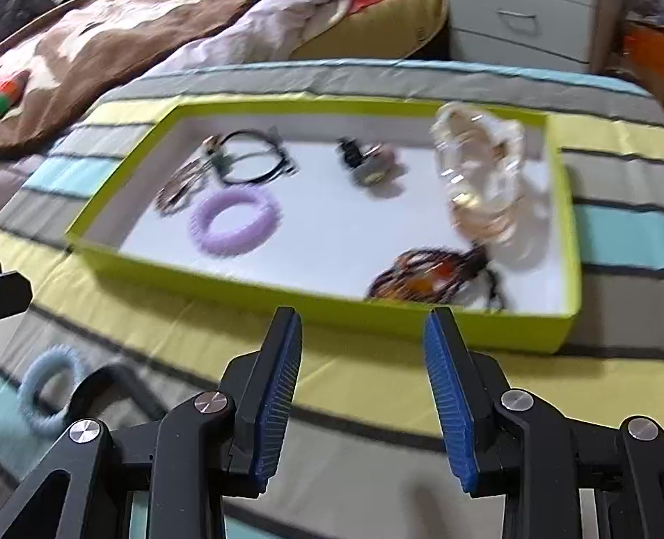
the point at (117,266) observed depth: 22.3 cm
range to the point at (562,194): 18.9 cm
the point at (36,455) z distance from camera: 17.3 cm
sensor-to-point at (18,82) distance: 67.9 cm
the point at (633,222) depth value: 20.6 cm
